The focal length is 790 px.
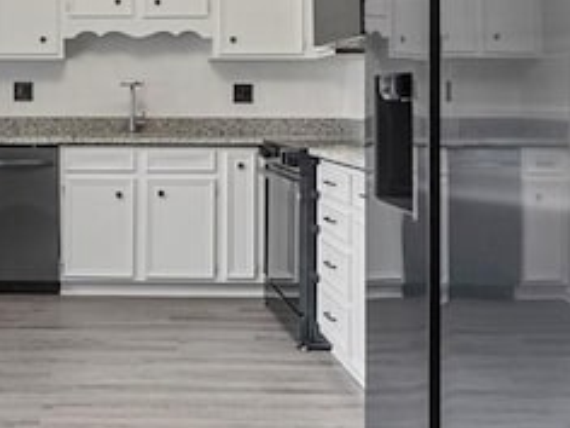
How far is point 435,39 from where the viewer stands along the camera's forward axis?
171cm

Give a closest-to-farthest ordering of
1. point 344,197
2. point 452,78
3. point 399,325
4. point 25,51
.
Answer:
1. point 452,78
2. point 399,325
3. point 344,197
4. point 25,51

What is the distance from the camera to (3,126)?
4.80 metres

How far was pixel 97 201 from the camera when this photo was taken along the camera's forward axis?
4502mm

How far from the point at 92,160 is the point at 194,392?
5.78 ft

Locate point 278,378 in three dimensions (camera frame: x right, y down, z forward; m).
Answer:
(-0.05, 0.67, 3.46)

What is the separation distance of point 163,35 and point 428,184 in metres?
3.50

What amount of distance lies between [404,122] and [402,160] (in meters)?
0.09

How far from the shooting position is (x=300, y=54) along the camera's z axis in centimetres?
483

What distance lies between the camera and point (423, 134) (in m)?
1.77

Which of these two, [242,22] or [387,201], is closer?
[387,201]

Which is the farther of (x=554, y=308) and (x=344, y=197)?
(x=344, y=197)

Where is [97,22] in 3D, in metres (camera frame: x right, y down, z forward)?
(-1.12, -1.15, 4.62)

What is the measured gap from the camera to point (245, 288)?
4797 mm

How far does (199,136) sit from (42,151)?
99 cm

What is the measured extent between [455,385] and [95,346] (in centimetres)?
233

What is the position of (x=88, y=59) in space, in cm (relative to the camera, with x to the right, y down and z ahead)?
(-124, -98, 488)

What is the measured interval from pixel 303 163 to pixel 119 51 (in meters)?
1.76

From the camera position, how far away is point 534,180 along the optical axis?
4.45 ft

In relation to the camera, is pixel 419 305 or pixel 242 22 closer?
pixel 419 305

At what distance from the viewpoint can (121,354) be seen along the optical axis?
360cm

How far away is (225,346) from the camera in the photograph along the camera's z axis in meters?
3.82

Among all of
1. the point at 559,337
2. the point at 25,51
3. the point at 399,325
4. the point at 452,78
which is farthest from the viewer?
the point at 25,51
